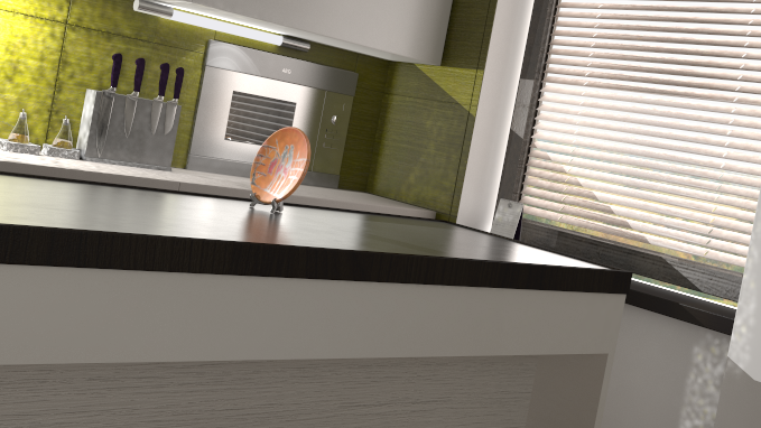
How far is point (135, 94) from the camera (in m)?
3.182
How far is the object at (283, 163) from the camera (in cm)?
221.8
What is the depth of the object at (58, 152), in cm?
310.5
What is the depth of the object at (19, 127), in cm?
300.0
